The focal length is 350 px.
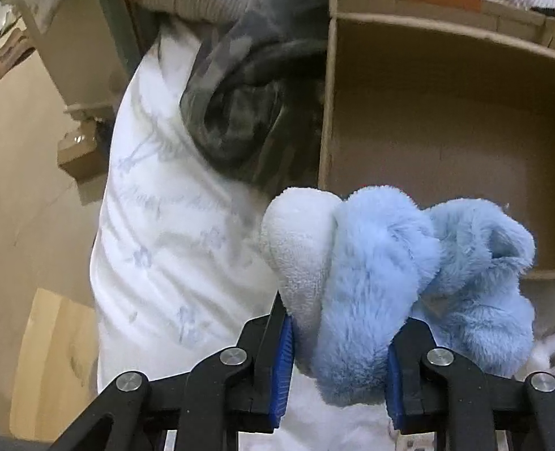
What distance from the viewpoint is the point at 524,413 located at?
0.181 ft

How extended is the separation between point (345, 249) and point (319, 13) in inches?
15.30

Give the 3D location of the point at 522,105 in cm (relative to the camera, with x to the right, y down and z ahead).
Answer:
(25.3, -12.5, 28.3)

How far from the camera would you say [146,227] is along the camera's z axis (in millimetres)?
320

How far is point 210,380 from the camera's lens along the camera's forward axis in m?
0.075

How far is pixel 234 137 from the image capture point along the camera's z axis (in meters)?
0.315

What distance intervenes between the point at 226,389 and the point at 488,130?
0.345 metres

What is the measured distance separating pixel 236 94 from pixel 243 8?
17.5cm

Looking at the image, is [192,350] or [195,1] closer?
[192,350]

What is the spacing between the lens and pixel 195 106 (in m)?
0.305

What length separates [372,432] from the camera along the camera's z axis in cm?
22.6

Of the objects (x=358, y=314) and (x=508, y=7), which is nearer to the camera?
(x=358, y=314)

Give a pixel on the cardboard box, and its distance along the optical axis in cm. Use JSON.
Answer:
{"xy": [475, 131], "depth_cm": 30.0}

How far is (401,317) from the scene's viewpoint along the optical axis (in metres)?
0.089

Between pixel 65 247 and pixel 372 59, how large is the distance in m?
0.941

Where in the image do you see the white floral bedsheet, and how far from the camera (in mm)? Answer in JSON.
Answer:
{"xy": [158, 244], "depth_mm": 309}

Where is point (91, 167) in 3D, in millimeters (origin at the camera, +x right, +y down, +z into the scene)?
(-551, -155, 909)

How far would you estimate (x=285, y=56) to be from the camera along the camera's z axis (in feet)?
1.088

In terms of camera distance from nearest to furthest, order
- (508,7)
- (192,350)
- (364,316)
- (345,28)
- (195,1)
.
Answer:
(364,316) < (345,28) < (192,350) < (508,7) < (195,1)
